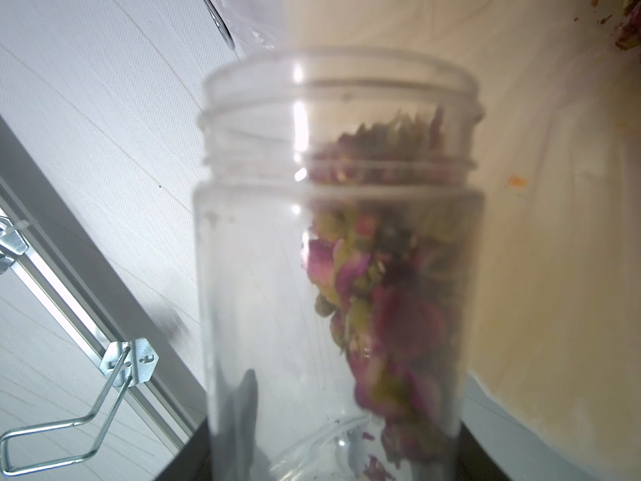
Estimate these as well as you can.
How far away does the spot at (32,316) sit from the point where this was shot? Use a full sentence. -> The spot at (32,316) appears at a camera distance of 13.7in.
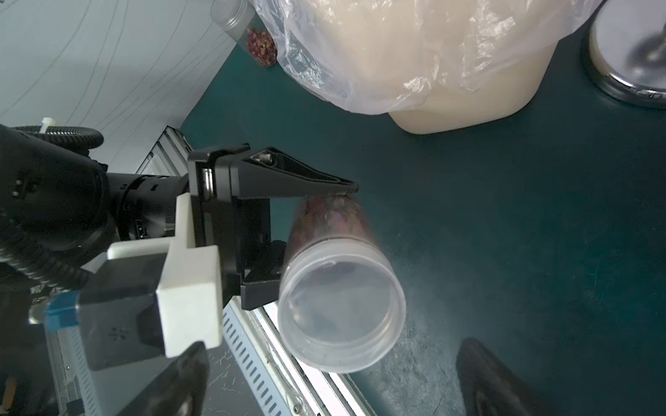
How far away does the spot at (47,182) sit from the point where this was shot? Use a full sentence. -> The spot at (47,182) appears at a camera distance of 5.8in.
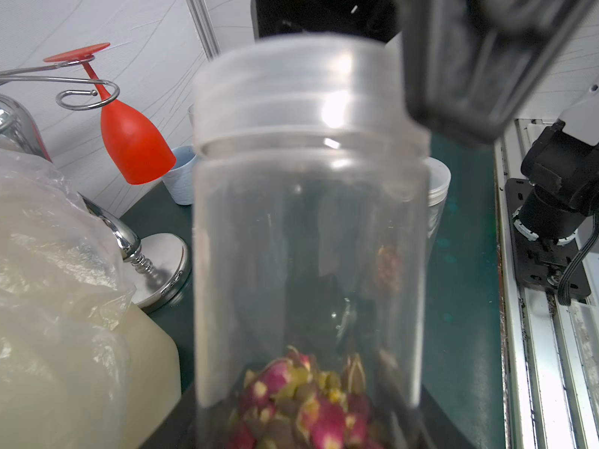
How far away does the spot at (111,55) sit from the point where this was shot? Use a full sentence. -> The spot at (111,55) appears at a camera distance of 20.1in.
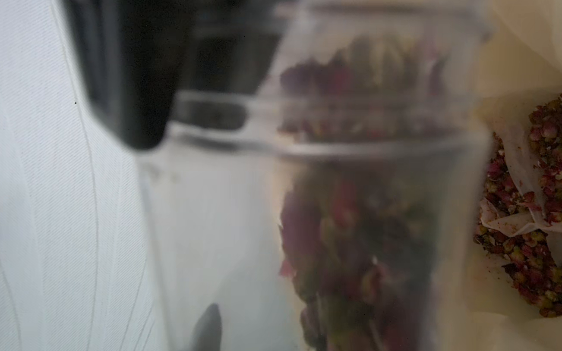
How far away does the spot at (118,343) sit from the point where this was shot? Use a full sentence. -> The spot at (118,343) appears at a camera distance of 16.7in.
